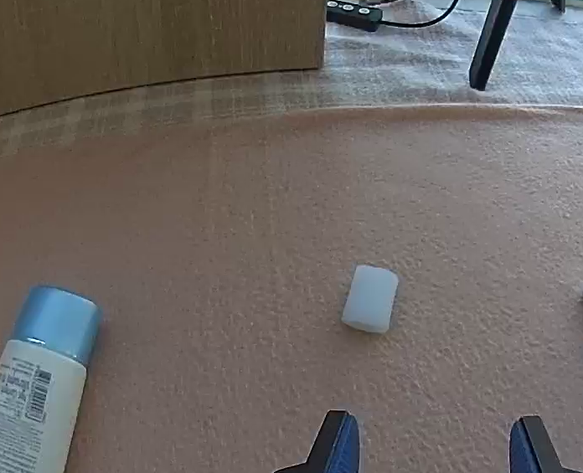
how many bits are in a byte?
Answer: eight
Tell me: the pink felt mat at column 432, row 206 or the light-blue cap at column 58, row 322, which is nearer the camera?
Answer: the light-blue cap
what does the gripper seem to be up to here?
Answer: probably reaching for a small white object
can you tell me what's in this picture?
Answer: a small white cylinder-shaped object lies on a brownish-pink surface, with a blue-capped bottle at the left and two gripper tips at the bottom edge.
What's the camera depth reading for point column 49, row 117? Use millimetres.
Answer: 345 mm
